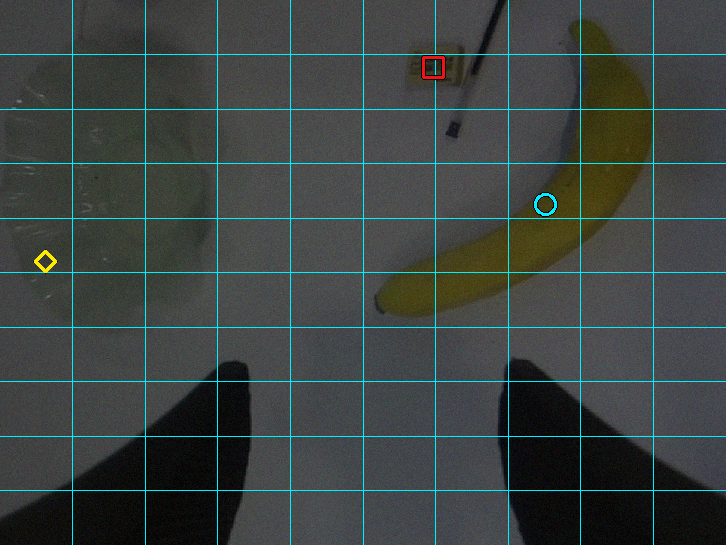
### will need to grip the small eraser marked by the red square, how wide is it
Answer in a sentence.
The true width of the small eraser marked by the red square is 1.4 inches.

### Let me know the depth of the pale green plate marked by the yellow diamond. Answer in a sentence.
The pale green plate marked by the yellow diamond appears at a camera distance of 18.6 inches.

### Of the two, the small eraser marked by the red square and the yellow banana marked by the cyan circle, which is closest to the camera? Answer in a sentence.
Of the small eraser marked by the red square and the yellow banana marked by the cyan circle, nearest the camera position is the yellow banana.

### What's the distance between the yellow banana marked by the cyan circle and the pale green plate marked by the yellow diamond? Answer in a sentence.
The pale green plate marked by the yellow diamond lies at a distance from the yellow banana marked by the cyan circle of about 16.0 inches.

